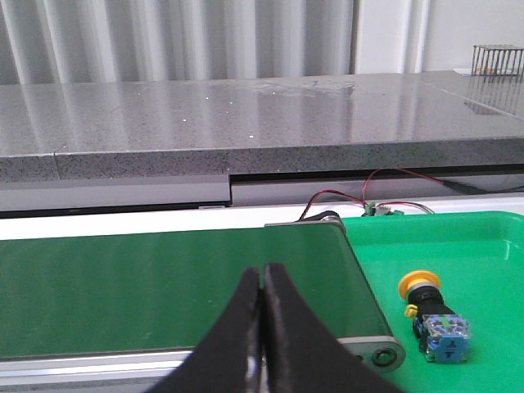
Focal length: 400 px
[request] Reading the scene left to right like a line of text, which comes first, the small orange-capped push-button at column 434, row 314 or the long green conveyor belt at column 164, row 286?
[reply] The long green conveyor belt.
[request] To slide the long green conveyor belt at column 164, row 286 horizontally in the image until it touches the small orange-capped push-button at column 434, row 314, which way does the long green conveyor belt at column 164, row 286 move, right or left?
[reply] Right.
